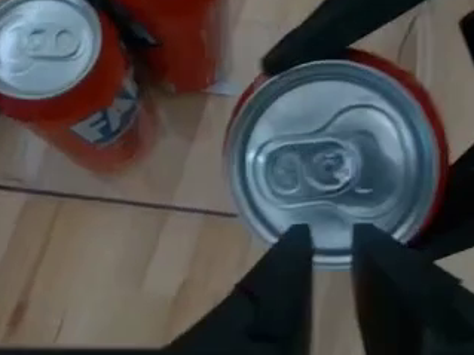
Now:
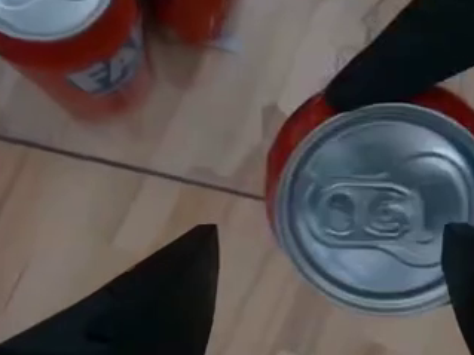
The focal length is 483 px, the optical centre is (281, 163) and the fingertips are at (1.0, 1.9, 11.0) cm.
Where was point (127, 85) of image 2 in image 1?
[129, 134]
